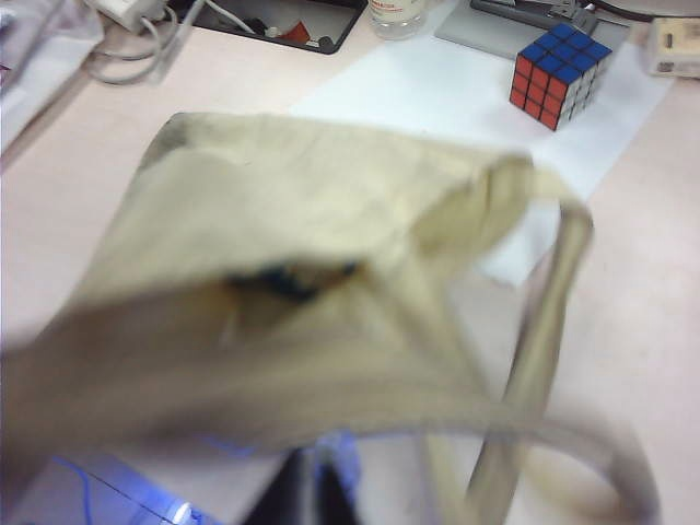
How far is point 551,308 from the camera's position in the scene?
384 mm

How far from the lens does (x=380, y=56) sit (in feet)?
1.818

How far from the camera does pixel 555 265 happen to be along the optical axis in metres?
0.401

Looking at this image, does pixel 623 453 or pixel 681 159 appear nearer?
pixel 623 453

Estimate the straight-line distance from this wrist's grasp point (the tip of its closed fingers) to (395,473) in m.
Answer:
0.279

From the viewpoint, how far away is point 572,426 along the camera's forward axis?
0.351m

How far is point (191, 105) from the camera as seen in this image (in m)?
0.556

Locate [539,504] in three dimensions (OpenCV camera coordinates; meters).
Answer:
(0.121, 0.161, 0.331)

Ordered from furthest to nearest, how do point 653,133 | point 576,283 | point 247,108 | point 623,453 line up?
1. point 247,108
2. point 653,133
3. point 576,283
4. point 623,453

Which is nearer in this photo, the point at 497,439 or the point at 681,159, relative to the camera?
the point at 497,439

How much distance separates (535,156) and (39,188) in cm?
50.4

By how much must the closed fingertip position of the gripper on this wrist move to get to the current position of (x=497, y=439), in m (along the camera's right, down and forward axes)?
(0.107, 0.087, 0.253)

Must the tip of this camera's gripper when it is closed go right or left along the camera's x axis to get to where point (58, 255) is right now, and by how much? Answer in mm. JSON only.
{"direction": "left", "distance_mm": 275}

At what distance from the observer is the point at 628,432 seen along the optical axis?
1.130 feet

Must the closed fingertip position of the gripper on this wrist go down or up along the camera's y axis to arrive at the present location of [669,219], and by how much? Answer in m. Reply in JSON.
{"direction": "up", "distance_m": 0.072}

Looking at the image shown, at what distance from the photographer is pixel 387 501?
0.342 meters

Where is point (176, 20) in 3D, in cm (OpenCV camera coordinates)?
(-22.6, -30.2, 62.8)

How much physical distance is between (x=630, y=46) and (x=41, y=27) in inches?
27.08

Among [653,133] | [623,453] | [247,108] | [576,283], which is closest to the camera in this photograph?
[623,453]

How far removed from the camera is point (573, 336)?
380 millimetres

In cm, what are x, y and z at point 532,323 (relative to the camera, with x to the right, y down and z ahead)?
(13.6, 4.8, 38.7)

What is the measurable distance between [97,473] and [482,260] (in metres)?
0.343

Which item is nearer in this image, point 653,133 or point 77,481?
point 77,481

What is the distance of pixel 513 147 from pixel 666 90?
159 mm

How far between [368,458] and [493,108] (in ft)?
1.144

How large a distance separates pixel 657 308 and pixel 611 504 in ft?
0.488

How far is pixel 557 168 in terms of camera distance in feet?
1.485
